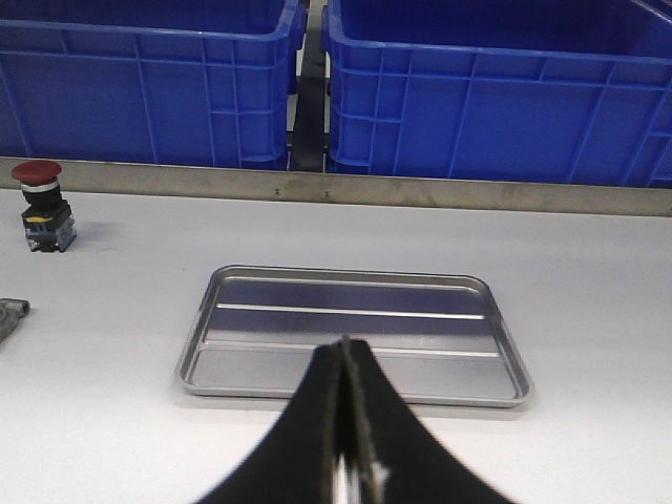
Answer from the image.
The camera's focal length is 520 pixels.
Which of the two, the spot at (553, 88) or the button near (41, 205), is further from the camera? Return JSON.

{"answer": "spot at (553, 88)"}

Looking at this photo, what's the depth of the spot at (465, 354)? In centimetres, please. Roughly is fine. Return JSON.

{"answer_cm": 38}

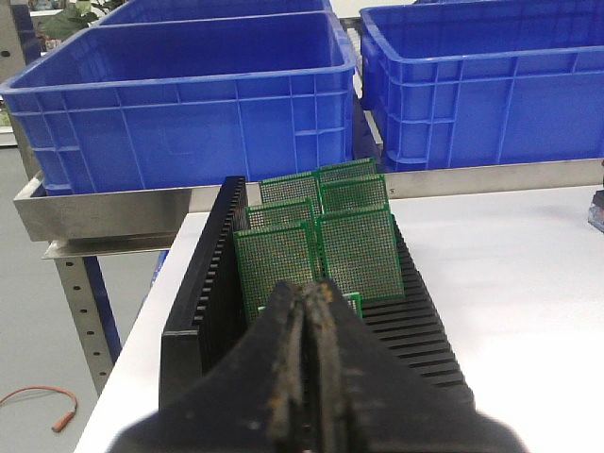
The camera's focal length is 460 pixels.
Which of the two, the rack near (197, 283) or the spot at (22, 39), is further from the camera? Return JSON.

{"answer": "spot at (22, 39)"}

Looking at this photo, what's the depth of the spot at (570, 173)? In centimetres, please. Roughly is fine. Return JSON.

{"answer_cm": 62}

